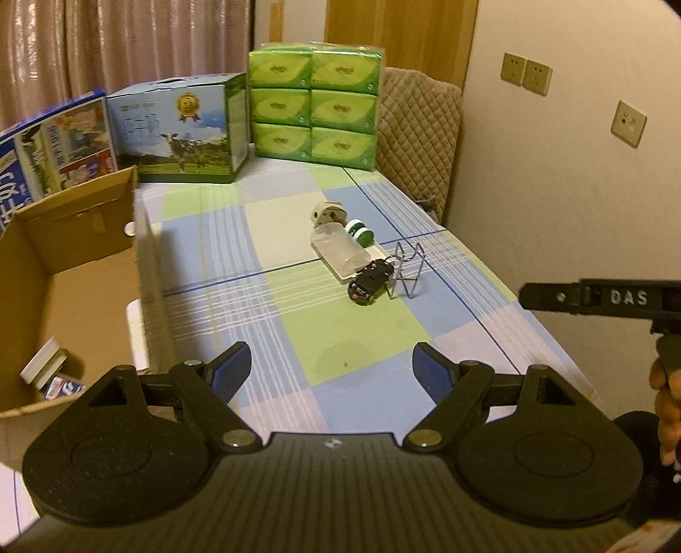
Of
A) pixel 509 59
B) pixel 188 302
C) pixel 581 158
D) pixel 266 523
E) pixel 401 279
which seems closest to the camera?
pixel 266 523

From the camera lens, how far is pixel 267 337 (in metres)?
0.338

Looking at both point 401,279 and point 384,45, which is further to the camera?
point 384,45

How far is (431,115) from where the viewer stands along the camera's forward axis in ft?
2.673

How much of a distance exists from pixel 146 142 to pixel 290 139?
302 mm

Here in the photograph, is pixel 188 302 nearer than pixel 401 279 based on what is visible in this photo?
Yes

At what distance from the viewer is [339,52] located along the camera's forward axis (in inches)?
19.31

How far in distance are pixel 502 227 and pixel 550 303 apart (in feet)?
2.874

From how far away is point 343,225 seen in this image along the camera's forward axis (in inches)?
19.00

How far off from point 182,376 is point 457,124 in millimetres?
1017

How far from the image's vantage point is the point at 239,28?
1.101 meters

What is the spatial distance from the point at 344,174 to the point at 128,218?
0.418 metres

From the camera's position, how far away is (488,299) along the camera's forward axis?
39.9cm

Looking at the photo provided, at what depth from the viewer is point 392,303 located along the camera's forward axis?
1.269ft

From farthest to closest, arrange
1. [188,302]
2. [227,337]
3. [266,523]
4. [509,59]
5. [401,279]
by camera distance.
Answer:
[509,59] → [401,279] → [188,302] → [227,337] → [266,523]

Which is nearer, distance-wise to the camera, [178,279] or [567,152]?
[178,279]

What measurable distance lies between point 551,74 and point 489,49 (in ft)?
0.768

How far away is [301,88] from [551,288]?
0.571 m

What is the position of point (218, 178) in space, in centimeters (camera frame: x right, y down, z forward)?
(-22.0, -17.7, 56.8)

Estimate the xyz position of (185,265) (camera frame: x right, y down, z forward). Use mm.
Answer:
(-204, -6, 408)

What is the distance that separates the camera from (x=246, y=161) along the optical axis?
645 millimetres

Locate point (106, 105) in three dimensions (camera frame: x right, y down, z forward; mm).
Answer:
(-387, -282, 386)

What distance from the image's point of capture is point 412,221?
52.3 centimetres
